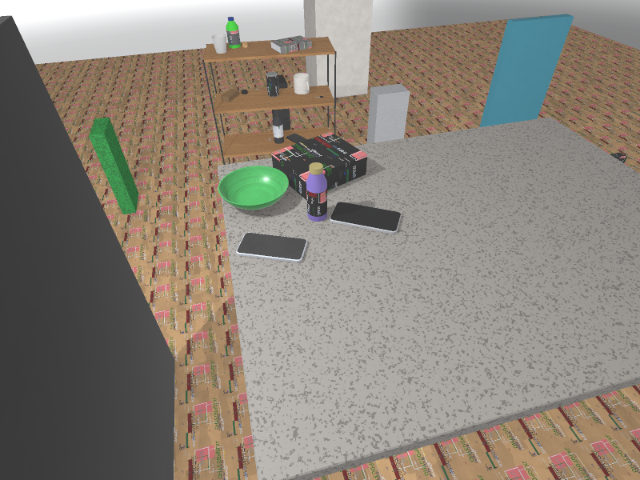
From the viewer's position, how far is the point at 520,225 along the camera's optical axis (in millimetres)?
926

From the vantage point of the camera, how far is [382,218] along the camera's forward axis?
0.939 meters

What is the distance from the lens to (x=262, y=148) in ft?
7.971

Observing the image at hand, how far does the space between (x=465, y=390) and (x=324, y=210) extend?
1.582ft

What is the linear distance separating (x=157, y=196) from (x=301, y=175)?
6.148 ft

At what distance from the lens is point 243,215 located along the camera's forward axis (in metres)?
0.971

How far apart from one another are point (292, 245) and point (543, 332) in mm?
506

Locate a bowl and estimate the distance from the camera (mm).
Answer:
[254, 187], 1051 mm

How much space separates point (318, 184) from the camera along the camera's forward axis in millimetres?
883

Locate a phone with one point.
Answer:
[366, 218]

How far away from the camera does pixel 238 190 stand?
3.402ft

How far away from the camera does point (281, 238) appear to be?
0.894 meters

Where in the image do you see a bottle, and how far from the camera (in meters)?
(317,193), 0.894 meters

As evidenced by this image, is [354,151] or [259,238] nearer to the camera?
[259,238]

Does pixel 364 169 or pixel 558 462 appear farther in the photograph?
pixel 558 462

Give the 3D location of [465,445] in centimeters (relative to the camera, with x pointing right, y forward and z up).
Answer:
(50.9, 141.3, -71.9)

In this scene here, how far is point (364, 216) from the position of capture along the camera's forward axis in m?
0.947

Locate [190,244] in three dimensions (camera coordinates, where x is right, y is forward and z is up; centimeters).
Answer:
(-71.7, 222.3, -2.4)

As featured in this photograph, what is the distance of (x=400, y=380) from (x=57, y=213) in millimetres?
777

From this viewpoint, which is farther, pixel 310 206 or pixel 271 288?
pixel 310 206
